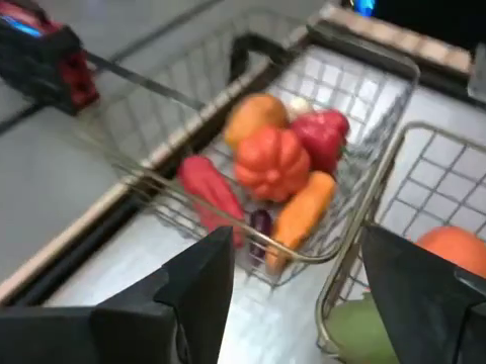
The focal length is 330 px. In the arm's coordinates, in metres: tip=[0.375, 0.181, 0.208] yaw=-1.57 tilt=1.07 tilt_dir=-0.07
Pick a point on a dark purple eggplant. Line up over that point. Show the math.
Dark purple eggplant: pixel (259, 216)
Going straight down, the gripper lands: below the image
Gap right in the image ≈ 0.001 m
Gap up in the image ≈ 0.138 m
Image right, in the arm's axes = (cos(yaw), sin(yaw)) = (cos(-1.57), sin(-1.57)) = (0.001, -1.000)
Image up, in the arm's axes = (-sin(yaw), cos(yaw)) = (1.000, 0.001)
Move = gap right × image right + gap up × image up = 0.001 × (0.001, -1.000) + 0.138 × (1.000, 0.001) = (0.138, -0.001) m
New position = tip + move = (0.375, 0.181) + (0.138, -0.001) = (0.513, 0.180) m
Length of the move = √(0.138² + (-0.001)²) = 0.138 m
Lined up to begin with (within 0.02 m)? 0.138 ≥ 0.02, so no
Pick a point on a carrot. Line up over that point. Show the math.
Carrot: pixel (302, 212)
Going straight down, the gripper lands: below the image
Gap right in the image ≈ 0.042 m
Gap up in the image ≈ 0.139 m
Image right, in the arm's axes = (cos(yaw), sin(yaw)) = (cos(-1.57), sin(-1.57)) = (0.001, -1.000)
Image up, in the arm's axes = (-sin(yaw), cos(yaw)) = (1.000, 0.001)
Move = gap right × image right + gap up × image up = 0.042 × (0.001, -1.000) + 0.139 × (1.000, 0.001) = (0.139, -0.042) m
New position = tip + move = (0.375, 0.181) + (0.139, -0.042) = (0.514, 0.139) m
Length of the move = √(0.139² + (-0.042)²) = 0.145 m
Lined up to begin with (within 0.02 m)? 0.145 ≥ 0.02, so no
